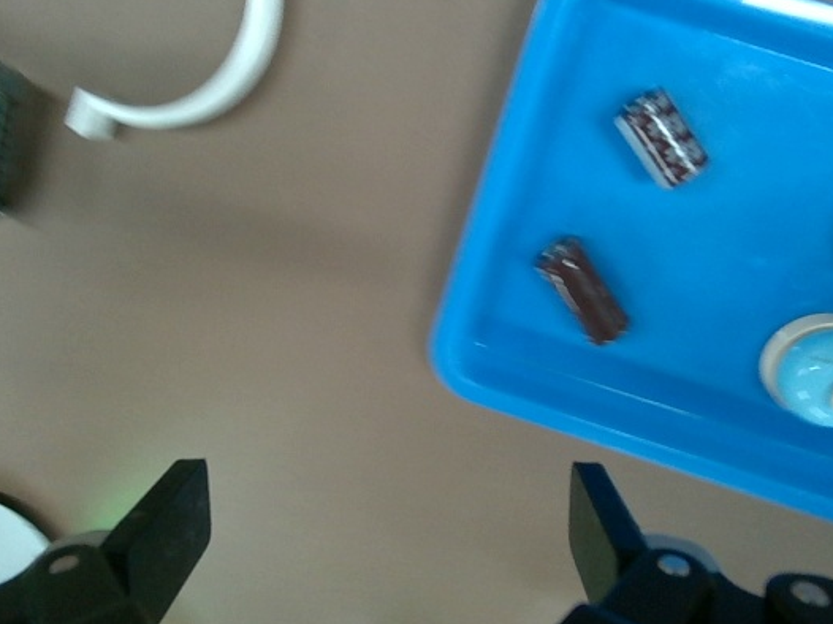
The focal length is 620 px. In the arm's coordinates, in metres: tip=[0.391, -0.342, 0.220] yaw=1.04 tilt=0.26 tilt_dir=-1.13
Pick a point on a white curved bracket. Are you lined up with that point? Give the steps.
White curved bracket: pixel (94, 117)
Spot straight below the gripper: (460, 269)
Gap right in the picture ≈ -0.222 m
Gap up in the picture ≈ 0.085 m
Picture right, in the arm's axes = (cos(yaw), sin(yaw)) = (cos(1.04), sin(1.04)) = (0.506, 0.862)
Picture up, in the arm's axes = (-sin(yaw), cos(yaw)) = (-0.862, 0.506)
Move = gap right × picture right + gap up × picture up = -0.222 × (0.506, 0.862) + 0.085 × (-0.862, 0.506) = (-0.186, -0.148) m
Target = tip + move = (0.391, -0.342) + (-0.186, -0.148) = (0.205, -0.490) m
Length of the move = √((-0.186)² + (-0.148)²) = 0.238 m
Lined up (within 0.02 m)? 0.238 ≥ 0.02, so no
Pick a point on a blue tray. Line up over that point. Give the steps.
Blue tray: pixel (800, 91)
Spot straight below the gripper: (460, 269)
Gap right in the picture ≈ 0.178 m
Gap up in the picture ≈ 0.095 m
Picture right, in the arm's axes = (cos(yaw), sin(yaw)) = (cos(1.04), sin(1.04)) = (0.506, 0.862)
Picture up, in the arm's axes = (-sin(yaw), cos(yaw)) = (-0.862, 0.506)
Move = gap right × picture right + gap up × picture up = 0.178 × (0.506, 0.862) + 0.095 × (-0.862, 0.506) = (0.008, 0.202) m
Target = tip + move = (0.391, -0.342) + (0.008, 0.202) = (0.399, -0.140) m
Length of the move = √(0.008² + 0.202²) = 0.202 m
Lined up to begin with (within 0.02 m)? 0.202 ≥ 0.02, so no
